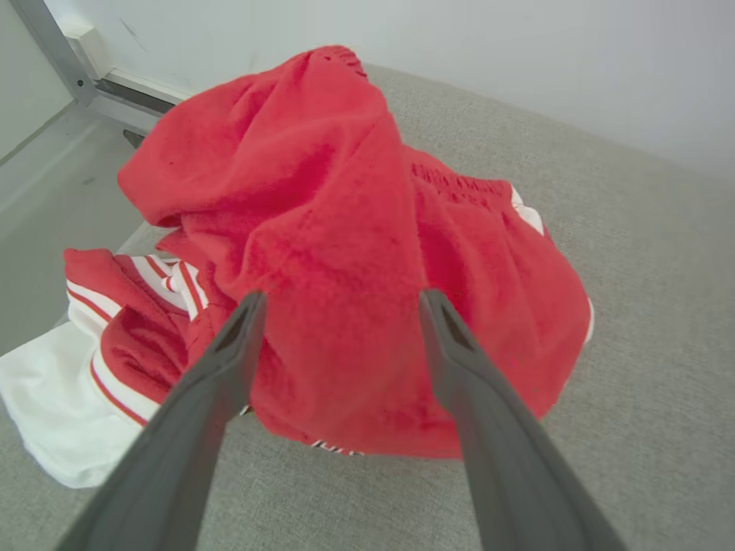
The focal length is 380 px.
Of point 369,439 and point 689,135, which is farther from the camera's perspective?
point 689,135

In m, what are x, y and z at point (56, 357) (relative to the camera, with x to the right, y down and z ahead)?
(-0.159, 0.042, 0.174)

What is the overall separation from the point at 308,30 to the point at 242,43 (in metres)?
0.127

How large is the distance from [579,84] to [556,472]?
1.696 ft

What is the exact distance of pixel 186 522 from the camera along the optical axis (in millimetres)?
60

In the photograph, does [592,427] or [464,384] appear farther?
[592,427]

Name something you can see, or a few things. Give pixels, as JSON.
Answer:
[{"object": "crumpled red garment", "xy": [306, 177]}]

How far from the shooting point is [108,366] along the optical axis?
0.161m

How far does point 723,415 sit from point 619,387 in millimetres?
58

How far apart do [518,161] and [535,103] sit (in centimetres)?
25.0

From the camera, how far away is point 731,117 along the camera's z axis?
1.374 ft

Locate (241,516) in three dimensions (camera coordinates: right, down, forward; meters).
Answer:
(-0.059, 0.115, 0.166)

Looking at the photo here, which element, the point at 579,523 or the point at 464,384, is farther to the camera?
the point at 464,384

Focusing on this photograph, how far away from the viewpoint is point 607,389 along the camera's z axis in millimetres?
204

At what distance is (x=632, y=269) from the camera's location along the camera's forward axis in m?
0.247

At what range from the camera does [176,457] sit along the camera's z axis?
0.060 metres

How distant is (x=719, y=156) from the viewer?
451 mm

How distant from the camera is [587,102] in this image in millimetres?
465
